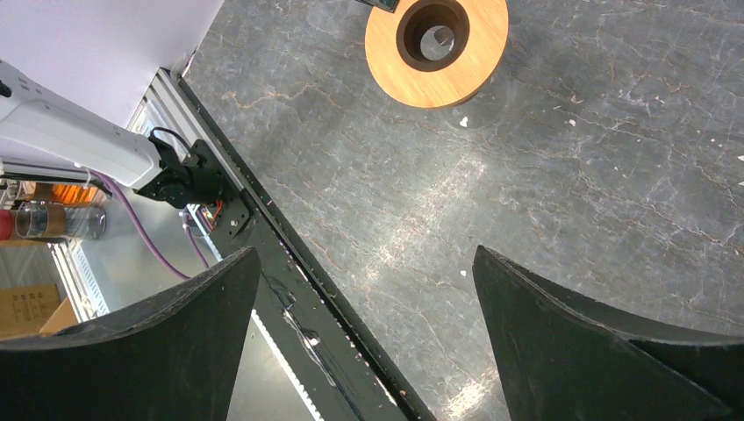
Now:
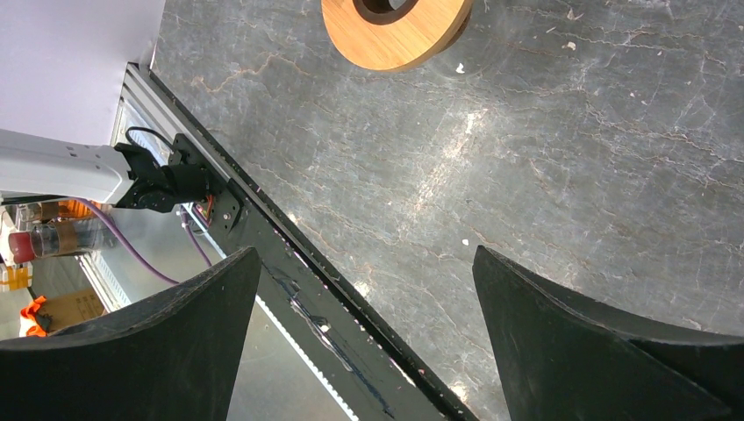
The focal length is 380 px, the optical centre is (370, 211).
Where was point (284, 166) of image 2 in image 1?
[301, 184]
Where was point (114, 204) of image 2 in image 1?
[136, 190]
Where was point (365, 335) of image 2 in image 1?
[354, 352]
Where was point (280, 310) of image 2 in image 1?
[271, 320]
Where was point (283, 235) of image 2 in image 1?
[287, 248]
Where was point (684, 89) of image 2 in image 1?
[655, 170]
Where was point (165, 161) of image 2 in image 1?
[182, 162]
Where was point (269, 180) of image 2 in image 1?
[284, 195]
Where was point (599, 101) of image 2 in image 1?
[590, 169]
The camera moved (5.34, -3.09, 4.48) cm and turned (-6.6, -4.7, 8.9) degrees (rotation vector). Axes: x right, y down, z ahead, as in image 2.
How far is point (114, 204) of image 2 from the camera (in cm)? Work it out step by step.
Same point in image 1: (136, 190)
Lens distortion: small
Without the rotation = (136, 190) rotated by (6.6, 4.7, -8.9) degrees = (172, 181)
Shift in x = 172 - 114 = 58 px
Pixels from centre = 172 - 370 = -198 px
Depth = (focal length * move right - pixels from centre * move ahead) / shift = (380 * 5.34 - (-198) * 4.48) / 58 = (2029.2 - (-887.04)) / 58 = 2916.24 / 58 = 50.3 cm
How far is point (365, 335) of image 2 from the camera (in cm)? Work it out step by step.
Same point in image 1: (354, 352)
Lens distortion: small
Without the rotation = (354, 352) rotated by (6.6, 4.7, -8.9) degrees = (403, 303)
Shift in x = 403 - 365 = 38 px
Pixels from centre = 403 - 370 = 33 px
Depth = (focal length * move right - pixels from centre * move ahead) / shift = (380 * 5.34 - 33 * 4.48) / 38 = (2029.2 - 147.84) / 38 = 1881.36 / 38 = 49.5 cm
